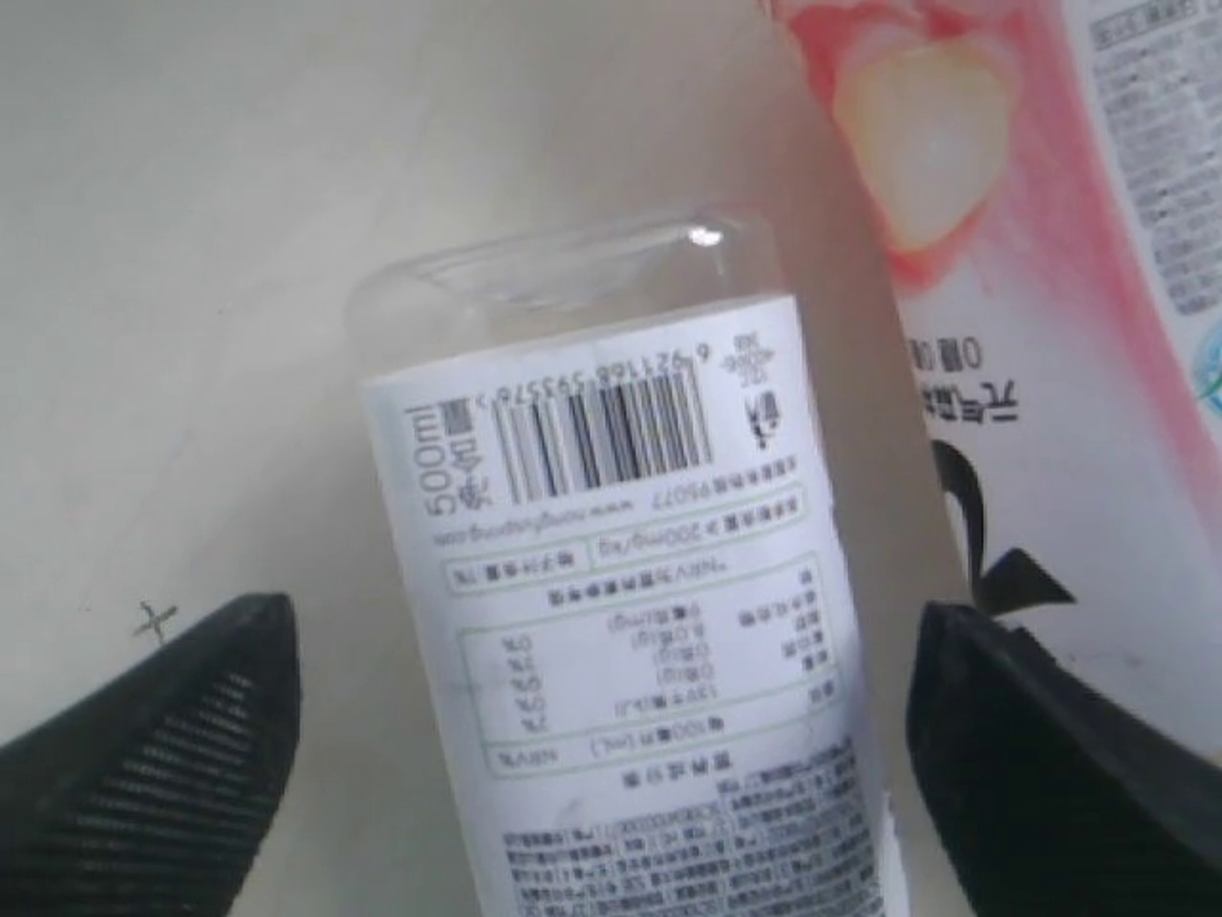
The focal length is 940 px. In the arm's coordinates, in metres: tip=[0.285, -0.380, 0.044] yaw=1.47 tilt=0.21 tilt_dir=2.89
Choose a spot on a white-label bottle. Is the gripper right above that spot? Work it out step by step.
White-label bottle: pixel (650, 633)
Spot straight below the gripper: (620, 666)
Offset right in the picture ~ 0.003 m
Offset up in the picture ~ 0.005 m
Picture right, in the arm's axes = (cos(yaw), sin(yaw)) = (cos(1.47), sin(1.47)) = (0.101, 0.995)
Picture up, in the arm's axes = (-sin(yaw), cos(yaw)) = (-0.995, 0.101)
Move = offset right * picture right + offset up * picture up = 0.003 * (0.101, 0.995) + 0.005 * (-0.995, 0.101) = (-0.005, 0.003) m
New position = tip + move = (0.285, -0.380) + (-0.005, 0.003) = (0.280, -0.377) m
Length of the move = sqrt((-0.005)**2 + 0.003**2) = 0.006 m
Lined up (within 0.02 m)? 0.006 < 0.02, so yes
